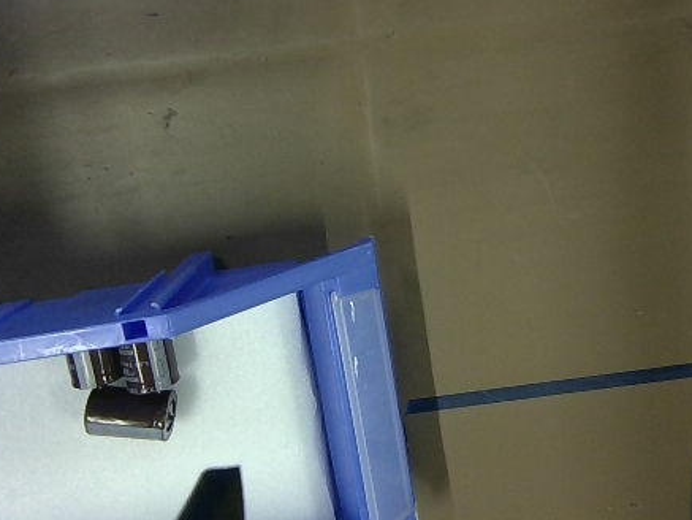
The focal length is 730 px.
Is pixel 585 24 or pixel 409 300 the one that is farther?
pixel 409 300

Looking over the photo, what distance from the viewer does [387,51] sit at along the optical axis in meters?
0.441

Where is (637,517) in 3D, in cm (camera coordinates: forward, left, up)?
(51.0, -20.5, -18.1)

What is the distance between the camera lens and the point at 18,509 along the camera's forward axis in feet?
1.603

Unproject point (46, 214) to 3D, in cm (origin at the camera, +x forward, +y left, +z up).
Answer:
(47.4, 18.5, 2.9)

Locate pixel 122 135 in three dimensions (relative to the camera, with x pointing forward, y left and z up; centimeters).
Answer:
(46.0, 13.6, 7.7)

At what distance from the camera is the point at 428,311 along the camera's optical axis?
1.574 ft

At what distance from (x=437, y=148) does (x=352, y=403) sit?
163 millimetres

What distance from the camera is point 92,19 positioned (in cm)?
44.4

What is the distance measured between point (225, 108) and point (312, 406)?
193mm

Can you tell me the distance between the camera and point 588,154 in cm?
45.1

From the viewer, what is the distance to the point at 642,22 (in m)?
0.430

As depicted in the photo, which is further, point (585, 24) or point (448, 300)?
point (448, 300)

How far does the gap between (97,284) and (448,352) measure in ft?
0.755

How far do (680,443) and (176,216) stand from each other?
1.217 feet

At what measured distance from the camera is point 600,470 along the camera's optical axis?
50.2 cm

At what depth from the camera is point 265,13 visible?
43.9cm

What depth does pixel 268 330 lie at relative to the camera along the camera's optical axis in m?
0.459

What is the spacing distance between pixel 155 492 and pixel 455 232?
0.250 meters

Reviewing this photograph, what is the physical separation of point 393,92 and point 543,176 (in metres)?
0.109
